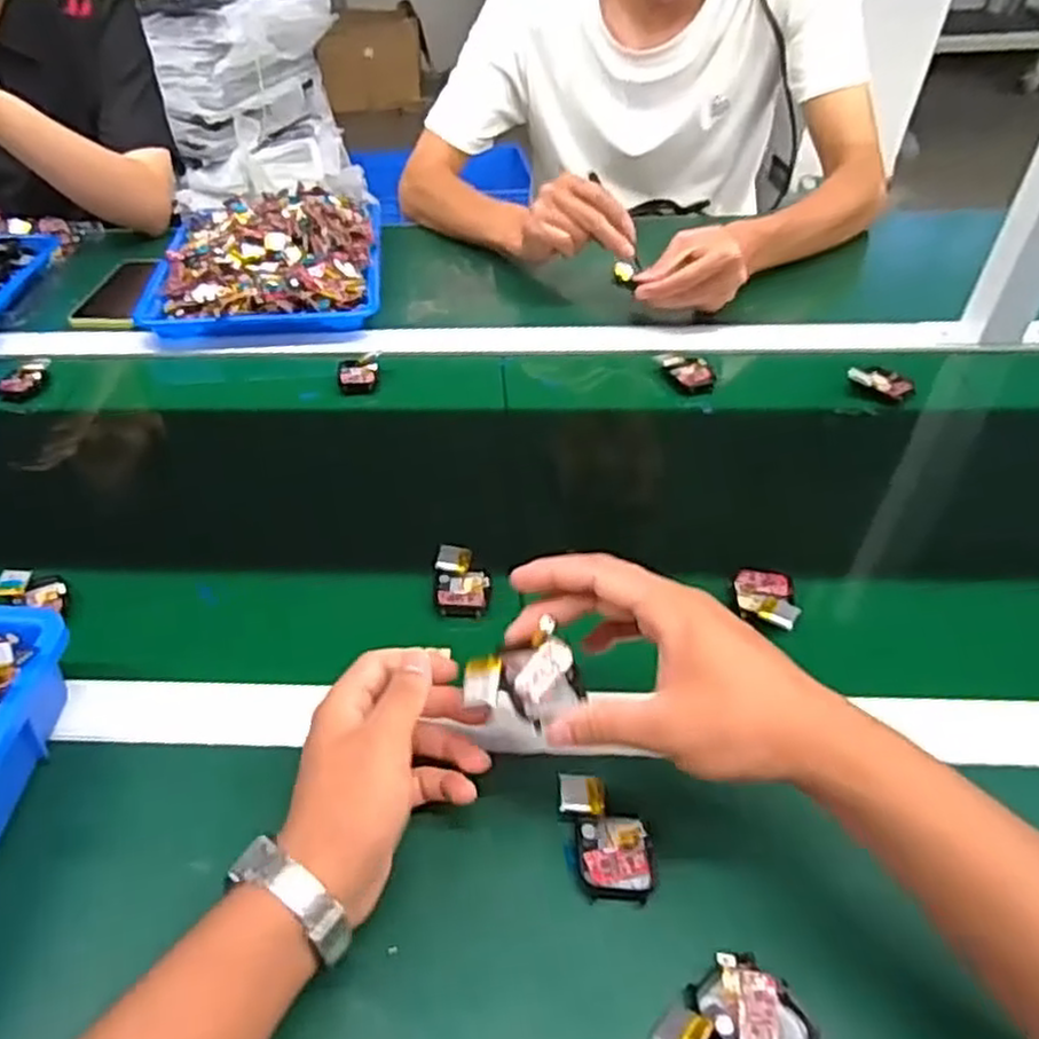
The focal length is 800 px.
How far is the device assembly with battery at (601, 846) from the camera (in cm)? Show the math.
Opposite edges: (592, 776), (625, 901)
Actual size ≈ 6.5 cm
Size in the image = sqrt((625 - 592)^2 + (901 - 776)^2) = 129 px
Depth = focal length * actual size / size in the image = 800 * 6.5 / 129 = 40.3 cm
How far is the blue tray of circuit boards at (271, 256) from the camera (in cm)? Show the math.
Opposite edges: (139, 299), (379, 285)
Actual size ≈ 27.2 cm
Size in the image = sqrt((379 - 139)^2 + (299 - 285)^2) = 240 px
Depth = focal length * actual size / size in the image = 800 * 27.2 / 240 = 90.7 cm
